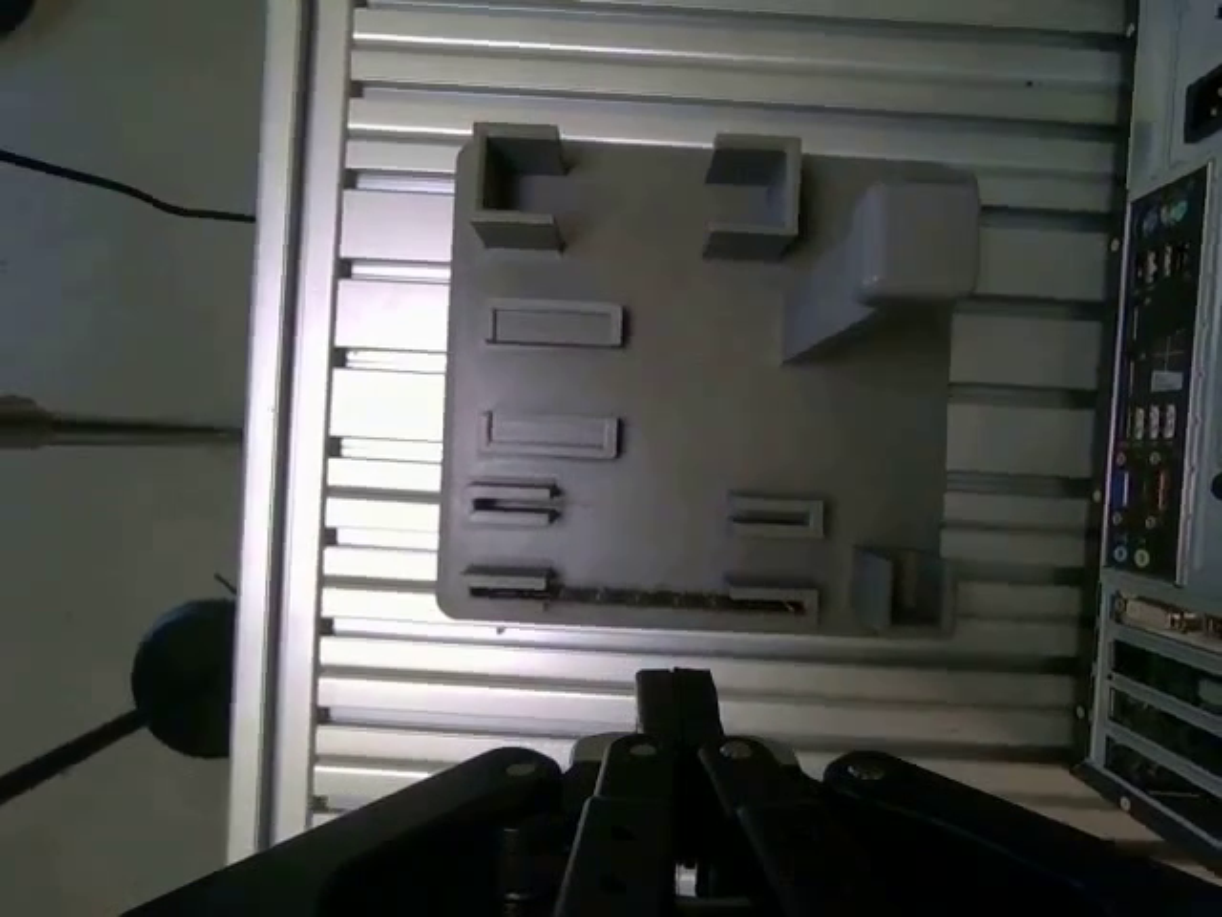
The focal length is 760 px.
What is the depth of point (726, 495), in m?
0.324
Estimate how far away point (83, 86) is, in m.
1.149
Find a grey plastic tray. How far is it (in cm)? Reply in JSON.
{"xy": [652, 472], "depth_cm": 32.4}
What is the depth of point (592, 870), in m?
0.084
